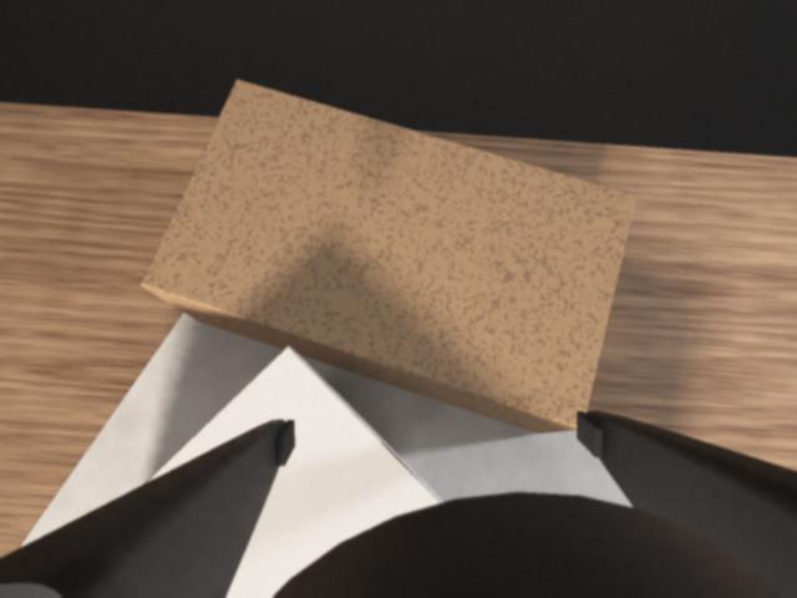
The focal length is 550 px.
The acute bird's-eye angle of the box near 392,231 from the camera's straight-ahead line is 72°.
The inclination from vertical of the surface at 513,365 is 90°.
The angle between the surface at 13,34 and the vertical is 0°.
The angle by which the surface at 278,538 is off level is 0°.
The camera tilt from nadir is 15°.
